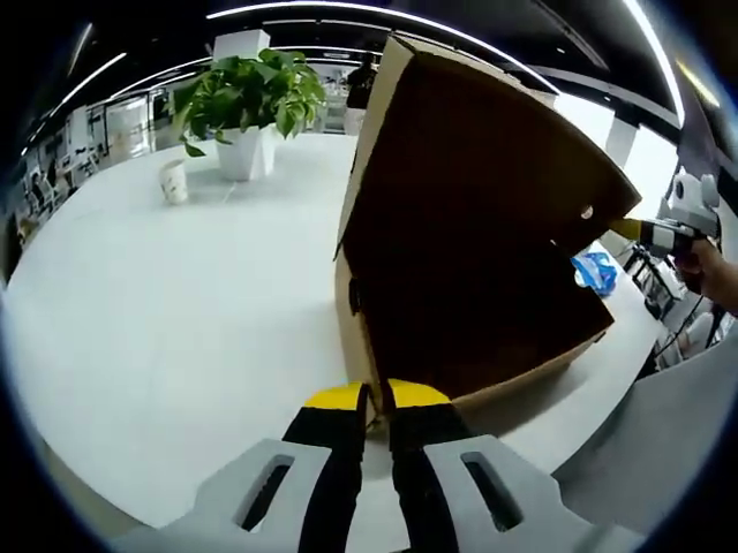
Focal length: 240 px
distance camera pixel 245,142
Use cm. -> The depth is 39.2 centimetres.
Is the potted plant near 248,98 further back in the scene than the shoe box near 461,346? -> yes
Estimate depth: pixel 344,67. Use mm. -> Depth: 4347 millimetres.
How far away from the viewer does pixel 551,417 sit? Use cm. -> It's roughly 18.0 centimetres from the lens.
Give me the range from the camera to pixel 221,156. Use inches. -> Its depth is about 16.1 inches.
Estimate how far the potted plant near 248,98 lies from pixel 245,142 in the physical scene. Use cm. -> About 10.4 centimetres apart.
